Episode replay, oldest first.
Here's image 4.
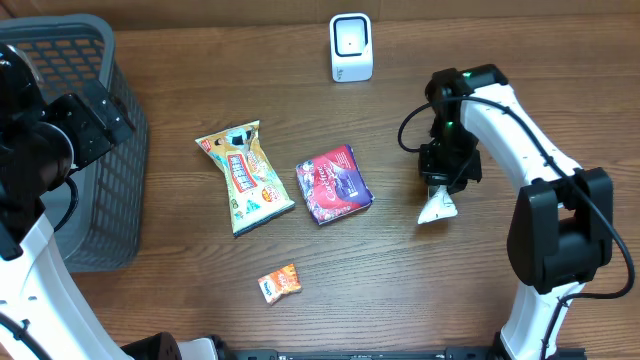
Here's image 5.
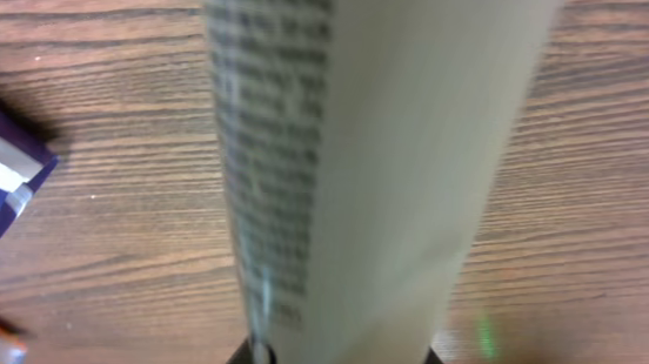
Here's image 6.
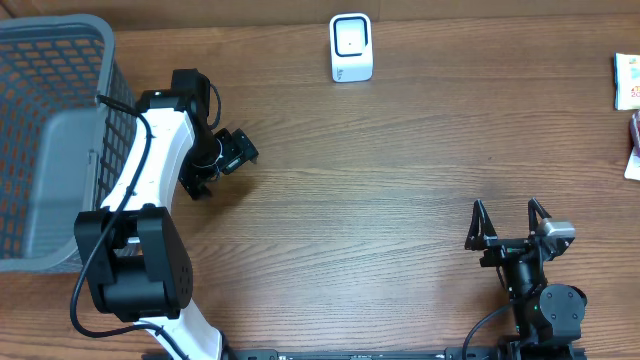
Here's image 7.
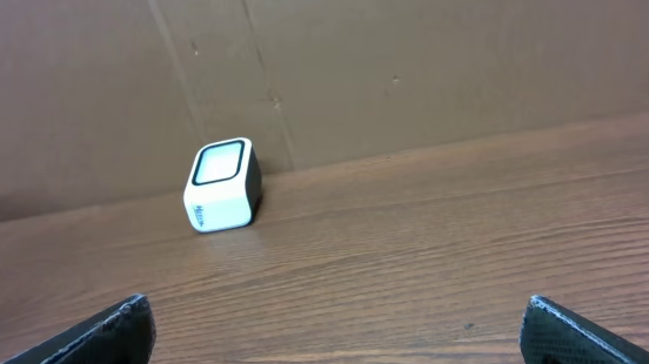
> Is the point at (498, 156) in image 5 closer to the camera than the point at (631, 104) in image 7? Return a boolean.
True
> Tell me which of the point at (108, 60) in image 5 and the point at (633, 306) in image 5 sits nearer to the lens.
point at (108, 60) in image 5
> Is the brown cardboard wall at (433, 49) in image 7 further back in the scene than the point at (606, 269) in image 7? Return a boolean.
True
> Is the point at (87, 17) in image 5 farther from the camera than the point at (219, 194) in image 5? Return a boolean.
False
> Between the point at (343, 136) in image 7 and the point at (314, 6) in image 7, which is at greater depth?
point at (343, 136) in image 7
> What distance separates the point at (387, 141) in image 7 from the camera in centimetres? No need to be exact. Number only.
63
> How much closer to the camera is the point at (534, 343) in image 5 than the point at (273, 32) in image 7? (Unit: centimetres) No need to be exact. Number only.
30
